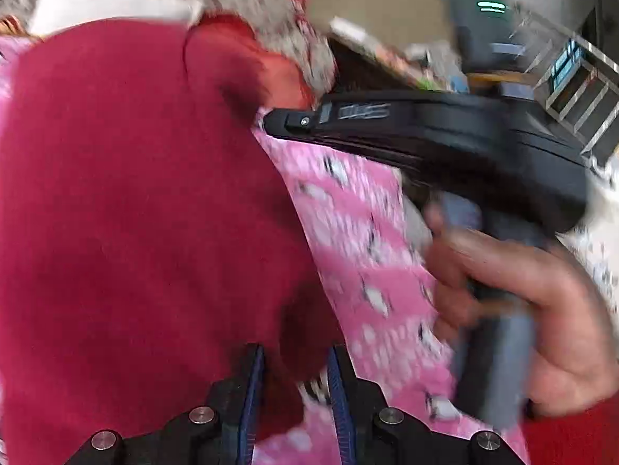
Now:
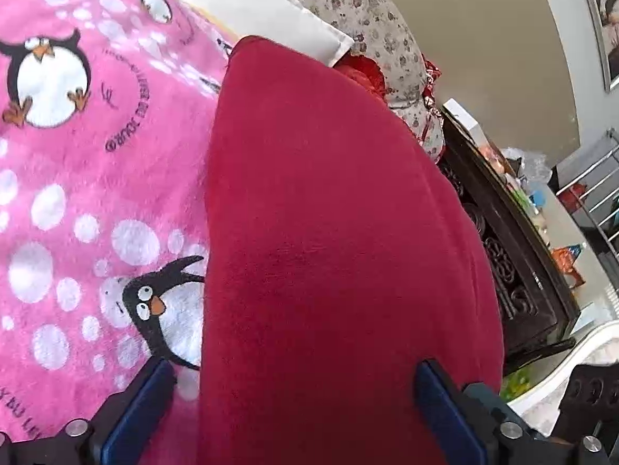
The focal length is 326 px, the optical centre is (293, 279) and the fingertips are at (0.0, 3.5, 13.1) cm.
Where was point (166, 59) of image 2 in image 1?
out of view
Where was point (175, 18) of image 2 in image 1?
[6, 57]
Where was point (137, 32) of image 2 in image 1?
out of view
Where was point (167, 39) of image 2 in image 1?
out of view
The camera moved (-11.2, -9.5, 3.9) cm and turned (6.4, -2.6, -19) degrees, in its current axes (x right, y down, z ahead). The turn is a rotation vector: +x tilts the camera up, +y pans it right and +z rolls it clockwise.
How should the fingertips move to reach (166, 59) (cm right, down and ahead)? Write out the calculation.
Match in image 1: out of view, so can't triangulate
Depth by eye ≈ 13.7 cm
Right of the camera ≈ -6.9 cm
Down from the camera ≈ -11.8 cm
From the fingertips = (right, down, depth) − fingertips = (-6.9, -11.8, 13.7) − (0.0, 3.5, 13.1) = (-6.9, -15.3, 0.6) cm
Would closing now pinch that exact spot? no
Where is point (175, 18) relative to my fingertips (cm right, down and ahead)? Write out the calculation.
Match in image 1: (6, 57)
Lens distortion: too large to triangulate
Depth by eye ≈ 16.8 cm
Right of the camera ≈ -8.5 cm
Down from the camera ≈ -18.8 cm
From the fingertips = (right, down, depth) − fingertips = (-8.5, -18.8, 16.8) − (0.0, 3.5, 13.1) = (-8.5, -22.3, 3.7) cm
Would closing now pinch that exact spot? no
